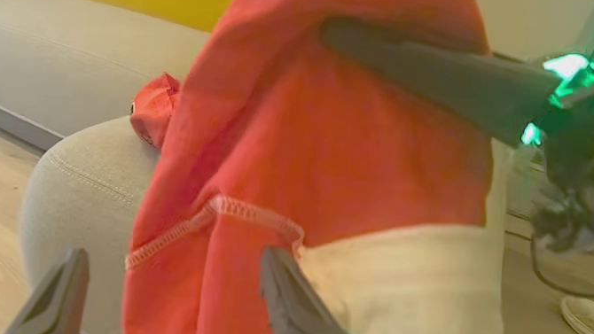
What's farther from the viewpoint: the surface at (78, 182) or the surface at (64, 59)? the surface at (64, 59)
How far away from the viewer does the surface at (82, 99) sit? approximately 97.9 centimeters
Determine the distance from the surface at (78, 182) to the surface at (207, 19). approximately 115.0 centimeters
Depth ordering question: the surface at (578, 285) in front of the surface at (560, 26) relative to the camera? yes
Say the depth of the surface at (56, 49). approximately 99.4 centimeters
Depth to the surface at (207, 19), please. approximately 150.4 centimeters
